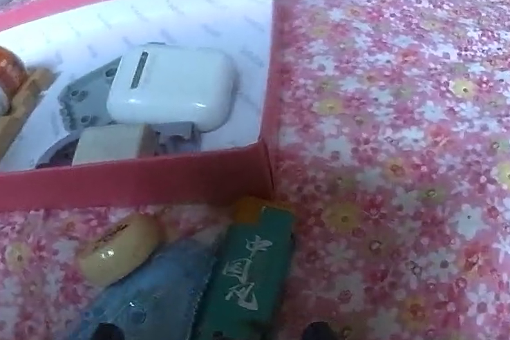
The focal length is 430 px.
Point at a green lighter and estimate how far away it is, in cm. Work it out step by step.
Pixel: (242, 305)
Opposite edges: (203, 296), (273, 318)
Span in pixels = sqrt((273 - 203)^2 + (318 - 296)^2) = 73 px
True span: about 2.3 cm
Depth = focal length * true span / span in pixels = 430 * 2.3 / 73 = 13.5 cm
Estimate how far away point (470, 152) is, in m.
0.148
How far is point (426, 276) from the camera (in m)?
0.126
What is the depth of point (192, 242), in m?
0.145
